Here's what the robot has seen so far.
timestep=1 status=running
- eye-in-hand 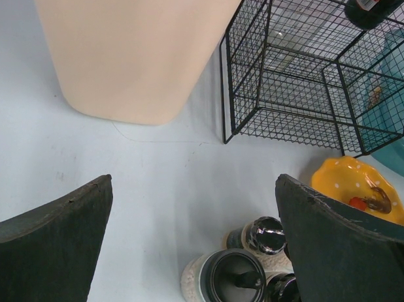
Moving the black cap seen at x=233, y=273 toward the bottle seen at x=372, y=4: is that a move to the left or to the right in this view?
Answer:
Right
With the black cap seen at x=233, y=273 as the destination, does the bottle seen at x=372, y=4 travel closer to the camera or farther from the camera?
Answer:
Closer
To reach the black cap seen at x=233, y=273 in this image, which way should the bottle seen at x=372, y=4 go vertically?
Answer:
Down
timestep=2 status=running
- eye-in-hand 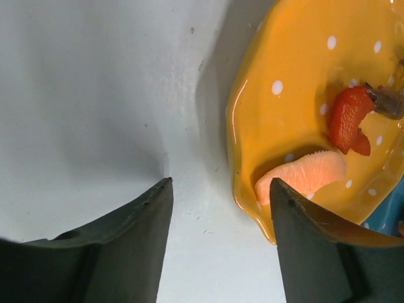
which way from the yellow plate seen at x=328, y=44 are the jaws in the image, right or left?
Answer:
Left
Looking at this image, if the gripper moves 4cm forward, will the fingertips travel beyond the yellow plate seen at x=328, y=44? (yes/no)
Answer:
No
